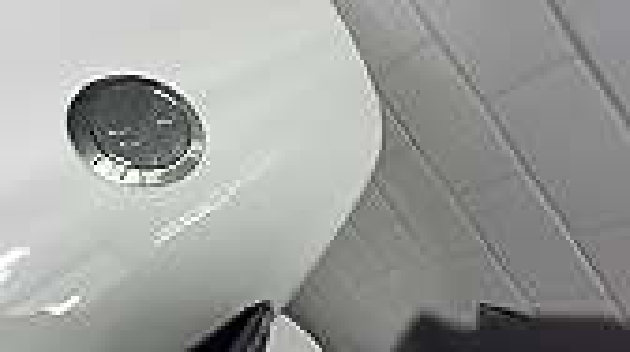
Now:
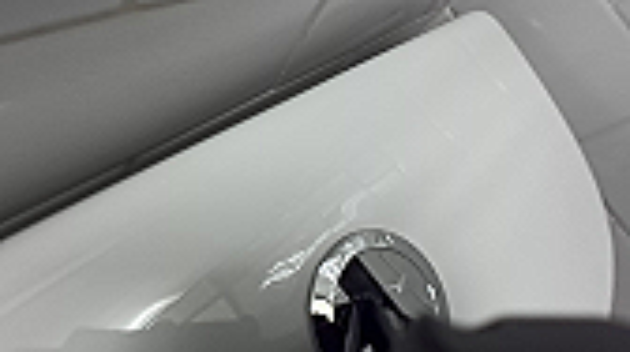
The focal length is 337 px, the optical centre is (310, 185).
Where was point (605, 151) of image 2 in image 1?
[396, 87]
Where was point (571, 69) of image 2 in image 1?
[369, 19]
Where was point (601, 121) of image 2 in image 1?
[391, 62]
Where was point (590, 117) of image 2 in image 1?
[384, 59]
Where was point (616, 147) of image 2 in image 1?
[401, 83]
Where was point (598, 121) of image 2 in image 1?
[388, 62]
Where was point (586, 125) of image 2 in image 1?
[382, 66]
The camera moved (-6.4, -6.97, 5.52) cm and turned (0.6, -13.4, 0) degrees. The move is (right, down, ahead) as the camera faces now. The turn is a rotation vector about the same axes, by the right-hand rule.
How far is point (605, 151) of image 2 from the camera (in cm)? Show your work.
In image 1: (396, 87)
Lens distortion: small
Without the rotation = (396, 87) rotated by (-0.6, 13.4, 0) degrees = (487, 82)
Disparity in x = 487 − 605 = -118 px
Pixels from centre = 487 − 310 = 177 px
Depth = (focal length × move right − pixels from centre × move ahead) / disparity = (337 × (-6.4) − 177 × 5.52) / (-118) = (-2156.8 − 977.04) / (-118) = -3133.84 / (-118) = 26.6 cm
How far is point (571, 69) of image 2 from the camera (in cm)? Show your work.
In image 1: (369, 19)
Lens distortion: small
Without the rotation = (369, 19) rotated by (-0.6, 13.4, 0) degrees = (455, 12)
Disparity in x = 455 − 571 = -116 px
Pixels from centre = 455 − 310 = 145 px
Depth = (focal length × move right − pixels from centre × move ahead) / disparity = (337 × (-6.4) − 145 × 5.52) / (-116) = (-2156.8 − 800.4) / (-116) = -2957.2 / (-116) = 25.5 cm
